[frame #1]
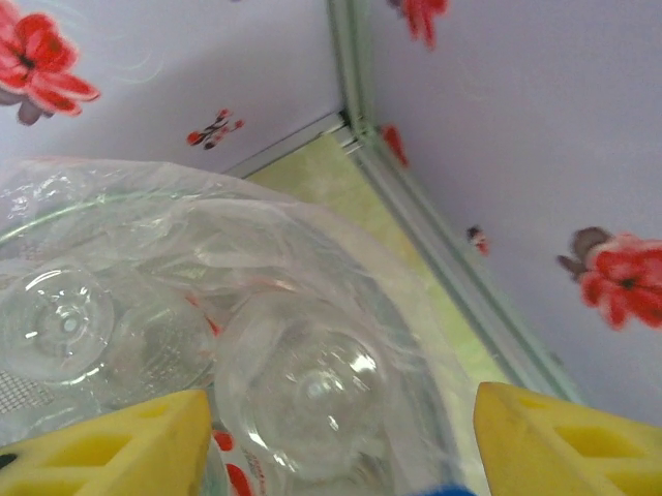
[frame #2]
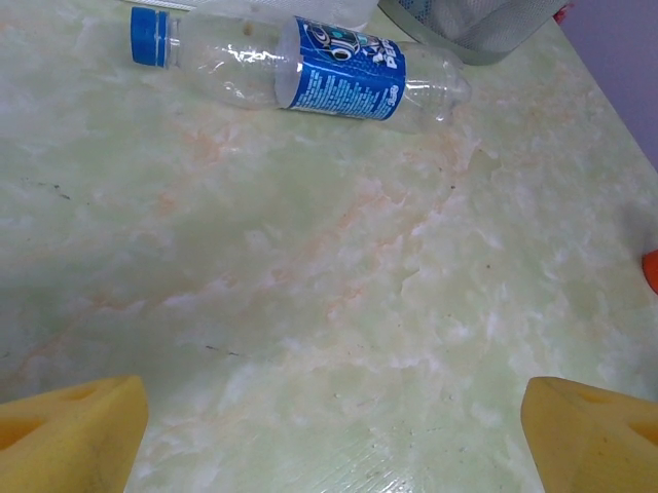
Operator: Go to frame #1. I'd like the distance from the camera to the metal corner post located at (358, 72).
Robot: Maybe 478 millimetres.
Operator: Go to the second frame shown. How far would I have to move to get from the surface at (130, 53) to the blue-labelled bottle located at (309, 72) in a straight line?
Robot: ~120 millimetres
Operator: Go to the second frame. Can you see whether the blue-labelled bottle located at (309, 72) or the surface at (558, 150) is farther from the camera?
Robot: My answer is the surface at (558, 150).
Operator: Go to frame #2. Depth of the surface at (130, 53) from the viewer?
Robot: Approximately 261 millimetres.
